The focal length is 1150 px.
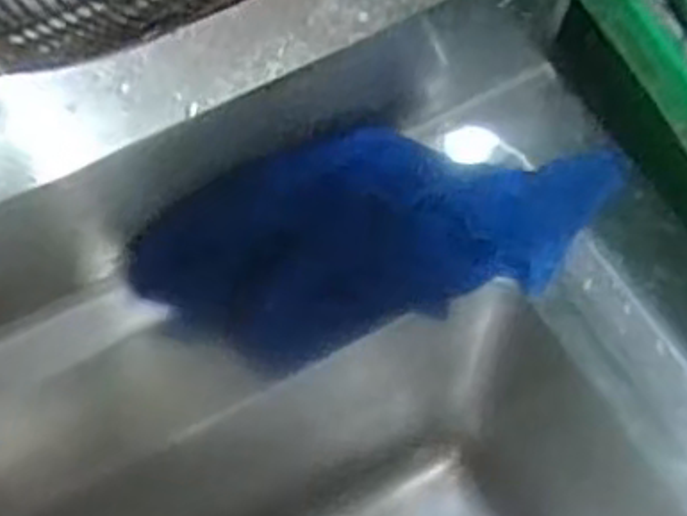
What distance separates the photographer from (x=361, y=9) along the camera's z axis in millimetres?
444

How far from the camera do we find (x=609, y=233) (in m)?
0.512

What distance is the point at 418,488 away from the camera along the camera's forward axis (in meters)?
0.710

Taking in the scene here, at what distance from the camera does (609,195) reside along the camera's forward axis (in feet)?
1.689

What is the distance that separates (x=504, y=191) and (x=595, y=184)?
0.046 meters

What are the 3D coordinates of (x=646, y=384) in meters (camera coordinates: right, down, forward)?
(0.127, 0.053, 0.489)

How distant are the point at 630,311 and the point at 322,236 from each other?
0.137 meters

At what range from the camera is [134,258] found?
488 mm

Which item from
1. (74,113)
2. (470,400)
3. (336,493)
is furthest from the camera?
(336,493)

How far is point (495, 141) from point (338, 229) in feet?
0.310

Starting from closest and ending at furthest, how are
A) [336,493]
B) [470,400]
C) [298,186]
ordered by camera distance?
[298,186], [470,400], [336,493]

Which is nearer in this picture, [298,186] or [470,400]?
[298,186]

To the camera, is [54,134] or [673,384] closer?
[54,134]

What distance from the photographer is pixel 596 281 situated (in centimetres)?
50.5

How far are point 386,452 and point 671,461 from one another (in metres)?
0.243

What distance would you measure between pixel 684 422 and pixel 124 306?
24.1cm

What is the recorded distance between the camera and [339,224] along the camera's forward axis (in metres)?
0.479

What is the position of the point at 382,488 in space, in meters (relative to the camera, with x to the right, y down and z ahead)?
(0.024, 0.142, 0.710)

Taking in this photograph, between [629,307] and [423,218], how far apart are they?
9.9 centimetres

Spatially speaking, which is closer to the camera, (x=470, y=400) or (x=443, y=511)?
(x=470, y=400)

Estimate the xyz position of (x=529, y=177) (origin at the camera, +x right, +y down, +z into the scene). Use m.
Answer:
(0.082, -0.036, 0.513)

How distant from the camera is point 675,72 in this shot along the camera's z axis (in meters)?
0.472

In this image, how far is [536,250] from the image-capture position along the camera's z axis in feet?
1.633
